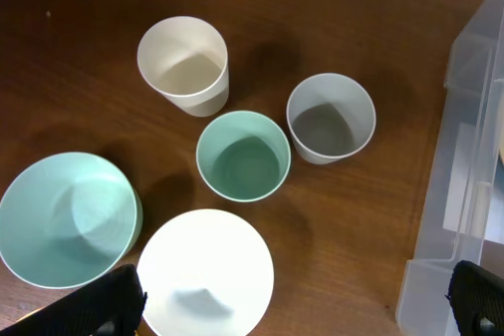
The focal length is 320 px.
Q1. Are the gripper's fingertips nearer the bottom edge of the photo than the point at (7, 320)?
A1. Nope.

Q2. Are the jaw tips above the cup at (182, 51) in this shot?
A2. Nope.

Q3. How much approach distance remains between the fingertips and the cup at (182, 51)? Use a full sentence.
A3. In the gripper's forward direction, the gap from the tips to the cup at (182, 51) measures 27.0 cm.

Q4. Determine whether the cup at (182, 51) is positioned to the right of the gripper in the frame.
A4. nope

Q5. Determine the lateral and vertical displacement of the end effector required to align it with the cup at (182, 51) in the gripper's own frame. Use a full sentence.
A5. In the tool frame, pointing the fingers straight at the cup at (182, 51) calls for a shift of 11.7 cm left and 3.4 cm up.

